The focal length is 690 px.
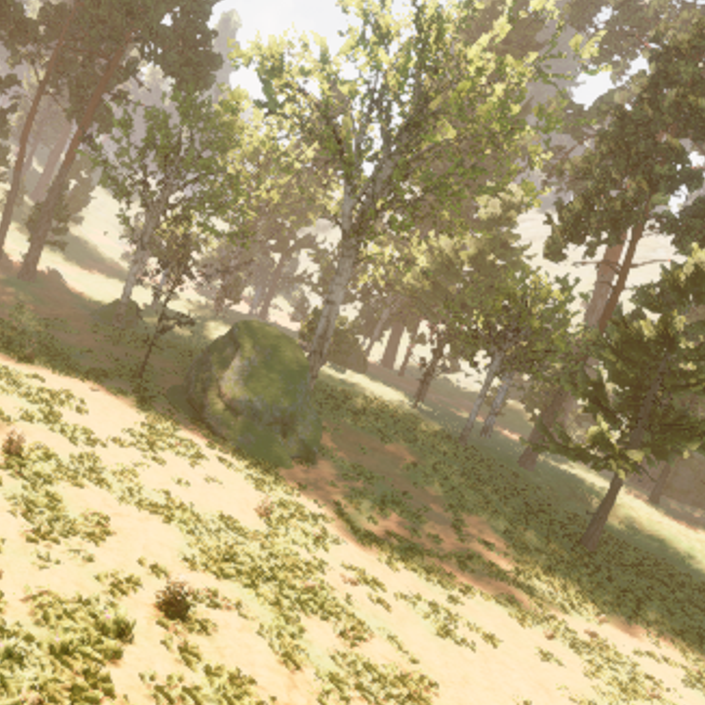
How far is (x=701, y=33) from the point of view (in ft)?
119

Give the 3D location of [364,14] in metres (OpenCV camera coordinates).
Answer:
(0.49, -18.12, 36.51)

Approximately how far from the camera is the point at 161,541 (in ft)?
55.7

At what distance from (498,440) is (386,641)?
94.3ft

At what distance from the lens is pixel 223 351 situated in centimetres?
3296

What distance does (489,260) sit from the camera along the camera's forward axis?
48148mm

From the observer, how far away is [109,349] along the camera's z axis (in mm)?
34713

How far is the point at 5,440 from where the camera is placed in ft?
56.1

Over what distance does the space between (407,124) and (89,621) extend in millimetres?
27760

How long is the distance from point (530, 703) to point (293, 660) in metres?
7.74

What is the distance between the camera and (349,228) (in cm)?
3606

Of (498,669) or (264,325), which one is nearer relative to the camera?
(498,669)

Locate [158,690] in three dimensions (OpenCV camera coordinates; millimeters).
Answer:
(-3332, 5695, 11727)

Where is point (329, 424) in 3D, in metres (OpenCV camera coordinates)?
(-1.39, 3.54, 35.41)

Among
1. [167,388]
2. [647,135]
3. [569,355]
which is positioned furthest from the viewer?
[569,355]

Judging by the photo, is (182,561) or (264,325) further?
(264,325)

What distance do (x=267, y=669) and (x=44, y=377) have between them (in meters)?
15.4

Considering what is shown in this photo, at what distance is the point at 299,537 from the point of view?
2205cm

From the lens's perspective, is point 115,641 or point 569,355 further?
point 569,355

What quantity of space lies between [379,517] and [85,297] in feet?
82.7

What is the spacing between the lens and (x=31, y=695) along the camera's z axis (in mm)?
9896

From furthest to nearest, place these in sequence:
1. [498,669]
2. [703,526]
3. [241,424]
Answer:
[703,526], [241,424], [498,669]

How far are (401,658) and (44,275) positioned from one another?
115ft
